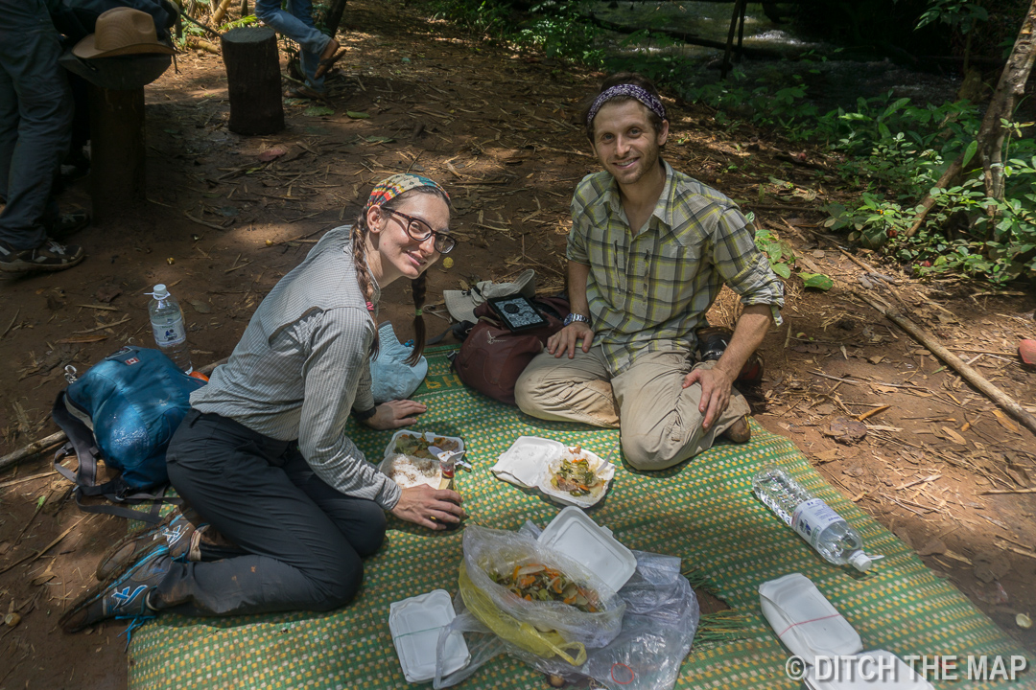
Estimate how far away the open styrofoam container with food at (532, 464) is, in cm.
330.9
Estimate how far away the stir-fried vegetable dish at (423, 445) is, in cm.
328.5
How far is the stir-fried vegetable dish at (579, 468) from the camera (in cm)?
318.4
